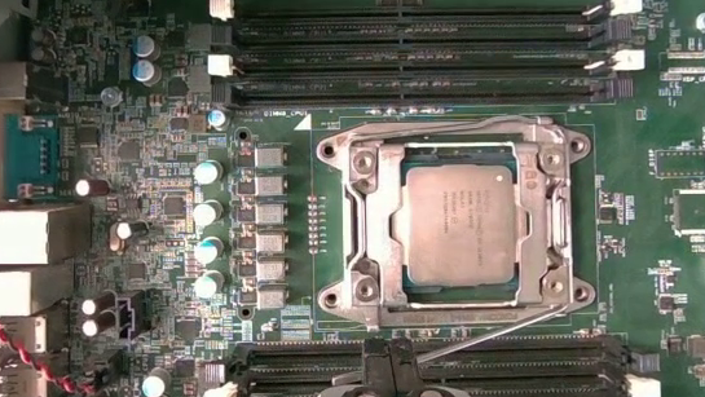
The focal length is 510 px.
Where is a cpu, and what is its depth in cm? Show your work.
Position in the image: (461, 224)
Edge pixels: (390, 230), (515, 221)
Apparent span = sqrt((515 - 390)**2 + (230 - 221)**2) = 125 px
Real span ~ 4.5 cm
Distance from the camera = focal length * real span / apparent span = 510 * 4.5 / 125 = 18.4 cm
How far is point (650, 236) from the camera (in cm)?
19.3
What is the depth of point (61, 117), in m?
0.192
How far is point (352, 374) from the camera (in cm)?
17.6
